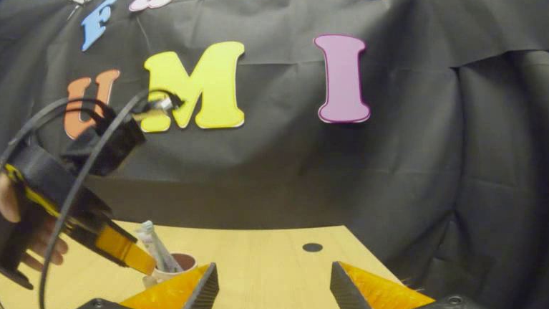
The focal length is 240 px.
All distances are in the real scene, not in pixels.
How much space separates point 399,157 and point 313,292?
20.48 inches

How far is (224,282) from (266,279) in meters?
0.091

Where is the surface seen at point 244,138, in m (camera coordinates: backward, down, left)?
(-0.674, -0.056, 0.089)

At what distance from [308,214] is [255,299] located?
39.5 cm

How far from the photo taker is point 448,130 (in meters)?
0.611

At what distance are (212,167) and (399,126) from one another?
601 mm

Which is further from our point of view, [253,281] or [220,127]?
[220,127]

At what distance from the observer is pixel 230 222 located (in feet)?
2.321

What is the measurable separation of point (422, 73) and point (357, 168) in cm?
44.4

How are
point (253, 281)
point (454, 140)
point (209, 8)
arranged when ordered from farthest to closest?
point (209, 8) → point (454, 140) → point (253, 281)

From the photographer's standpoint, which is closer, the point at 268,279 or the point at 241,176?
the point at 268,279

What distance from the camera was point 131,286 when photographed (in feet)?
1.084

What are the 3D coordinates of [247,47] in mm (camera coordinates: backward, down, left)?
(-671, -396, 89)

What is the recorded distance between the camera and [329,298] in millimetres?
340

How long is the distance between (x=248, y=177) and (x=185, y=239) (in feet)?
0.971

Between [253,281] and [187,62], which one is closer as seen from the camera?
[253,281]

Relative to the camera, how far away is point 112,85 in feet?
2.344

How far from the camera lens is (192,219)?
27.86 inches

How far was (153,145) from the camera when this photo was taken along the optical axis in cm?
69.2

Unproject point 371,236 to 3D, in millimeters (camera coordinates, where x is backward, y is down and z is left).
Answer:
(-683, 315, -333)

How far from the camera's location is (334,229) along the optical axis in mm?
696

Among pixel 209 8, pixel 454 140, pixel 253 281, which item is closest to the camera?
pixel 253 281

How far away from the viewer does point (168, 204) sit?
27.64 inches
